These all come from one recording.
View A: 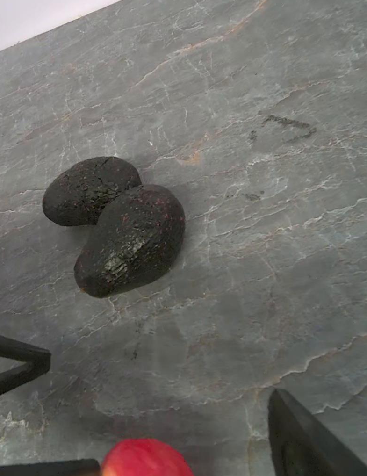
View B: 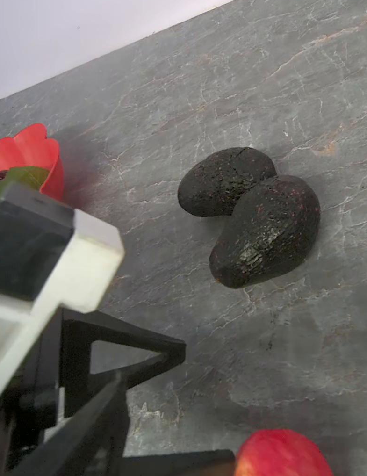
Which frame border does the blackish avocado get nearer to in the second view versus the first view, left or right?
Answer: right
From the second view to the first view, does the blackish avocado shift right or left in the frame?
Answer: left
